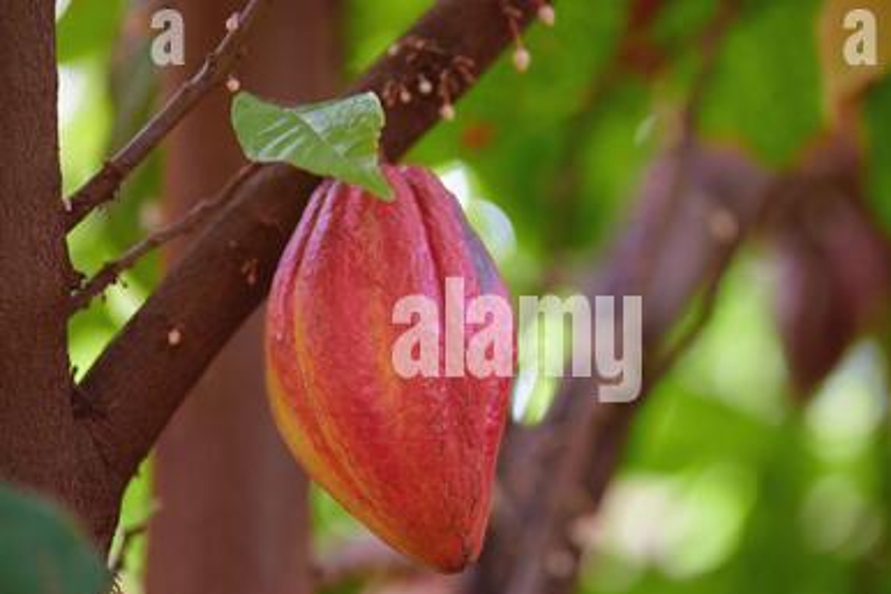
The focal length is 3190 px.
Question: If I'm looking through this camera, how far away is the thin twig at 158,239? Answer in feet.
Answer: 4.6

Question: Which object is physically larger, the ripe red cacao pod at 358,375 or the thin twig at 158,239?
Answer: ripe red cacao pod

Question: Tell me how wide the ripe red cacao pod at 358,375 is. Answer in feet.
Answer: 0.3

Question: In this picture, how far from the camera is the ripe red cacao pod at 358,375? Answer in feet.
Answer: 4.5

